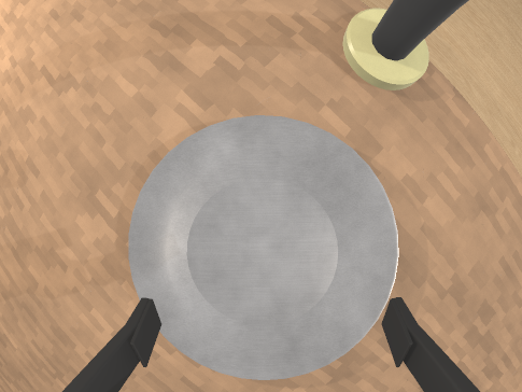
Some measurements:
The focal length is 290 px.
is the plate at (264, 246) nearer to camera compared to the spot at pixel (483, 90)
Yes
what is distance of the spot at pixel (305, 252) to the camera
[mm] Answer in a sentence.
In this image, the depth of the spot at pixel (305, 252) is roughly 255 mm.
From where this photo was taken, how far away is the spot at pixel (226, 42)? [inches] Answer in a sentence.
Relative to the camera, the spot at pixel (226, 42) sits at a depth of 10.3 in.
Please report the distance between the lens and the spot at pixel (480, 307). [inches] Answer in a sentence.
In this image, the depth of the spot at pixel (480, 307) is roughly 9.8 in.
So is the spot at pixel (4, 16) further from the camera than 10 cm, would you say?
Yes
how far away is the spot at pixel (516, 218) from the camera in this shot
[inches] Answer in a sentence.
The estimated depth of the spot at pixel (516, 218) from the camera is 9.7 in.
